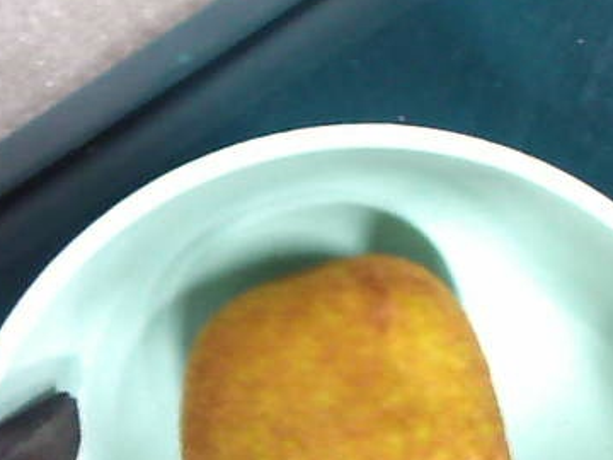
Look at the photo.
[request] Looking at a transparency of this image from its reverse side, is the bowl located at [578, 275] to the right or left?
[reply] left
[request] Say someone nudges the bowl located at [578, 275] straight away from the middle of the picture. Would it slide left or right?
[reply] right
